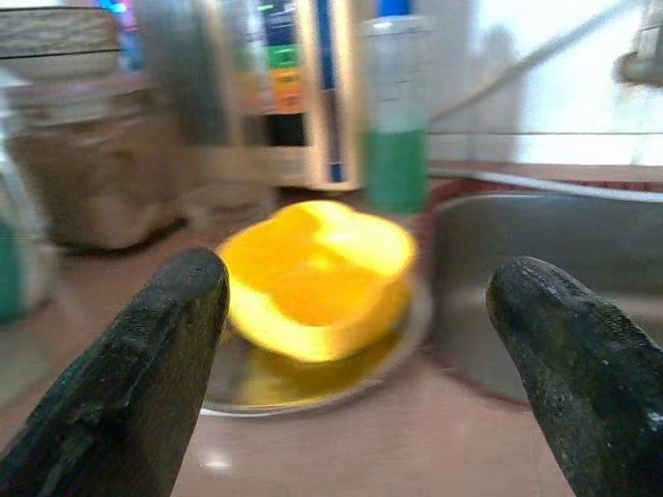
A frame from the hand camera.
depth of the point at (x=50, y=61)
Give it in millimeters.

About 307 millimeters.

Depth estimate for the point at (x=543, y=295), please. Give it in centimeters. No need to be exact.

About 8 centimeters.

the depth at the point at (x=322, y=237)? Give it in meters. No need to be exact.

About 0.29 meters.

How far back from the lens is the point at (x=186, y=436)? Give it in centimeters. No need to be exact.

About 8 centimeters.

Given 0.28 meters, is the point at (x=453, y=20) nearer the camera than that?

No.

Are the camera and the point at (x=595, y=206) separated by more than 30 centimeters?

Yes.

